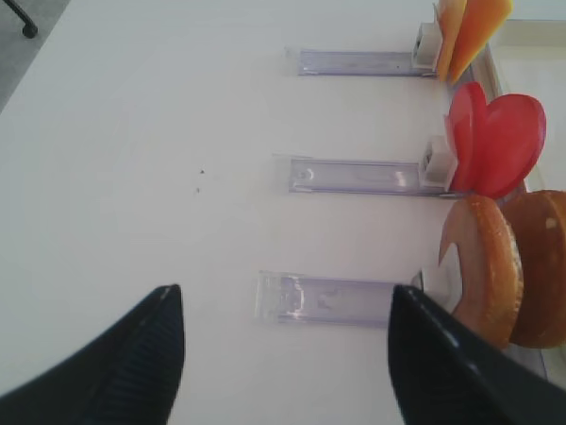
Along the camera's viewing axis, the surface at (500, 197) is 0.34 m out.
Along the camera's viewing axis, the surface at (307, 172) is 0.40 m out.
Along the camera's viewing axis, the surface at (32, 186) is 0.40 m out.
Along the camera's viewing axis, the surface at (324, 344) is 0.32 m out.
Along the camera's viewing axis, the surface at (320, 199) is 0.38 m out.
